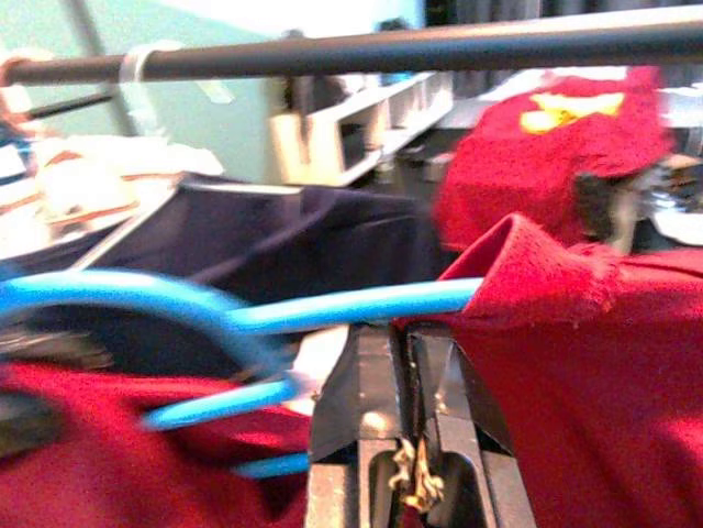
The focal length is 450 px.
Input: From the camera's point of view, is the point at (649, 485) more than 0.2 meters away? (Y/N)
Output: N
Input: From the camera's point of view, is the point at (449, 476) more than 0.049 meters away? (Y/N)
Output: Y
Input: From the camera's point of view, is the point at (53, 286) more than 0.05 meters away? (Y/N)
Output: Y
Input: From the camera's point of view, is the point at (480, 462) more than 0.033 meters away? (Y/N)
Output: Y
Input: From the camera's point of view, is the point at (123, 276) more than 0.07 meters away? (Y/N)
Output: Y
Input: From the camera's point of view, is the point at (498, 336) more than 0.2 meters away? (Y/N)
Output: N
